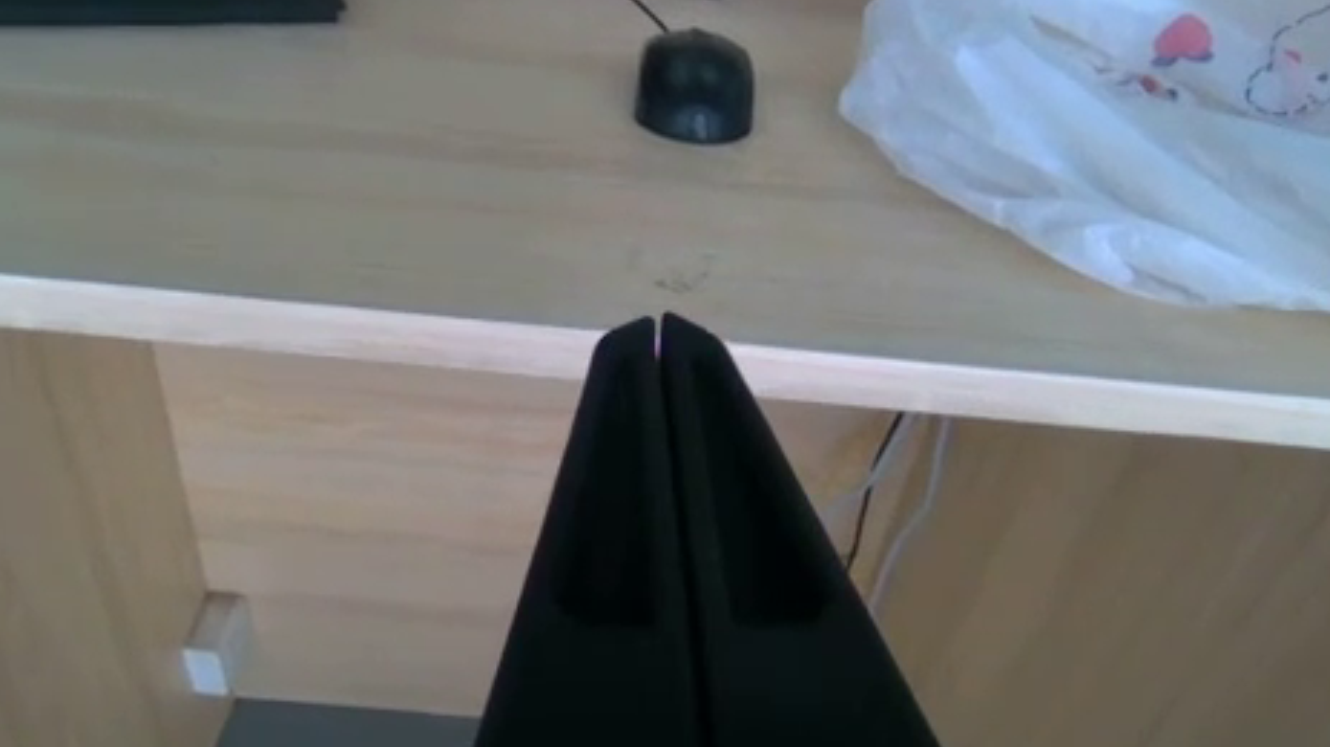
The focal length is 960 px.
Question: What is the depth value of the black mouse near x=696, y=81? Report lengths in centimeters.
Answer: 38.9 cm

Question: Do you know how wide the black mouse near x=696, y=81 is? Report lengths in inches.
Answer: 1.9 in

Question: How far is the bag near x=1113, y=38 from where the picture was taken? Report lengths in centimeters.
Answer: 48.5 cm

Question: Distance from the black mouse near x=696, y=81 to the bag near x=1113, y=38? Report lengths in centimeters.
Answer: 25.5 cm

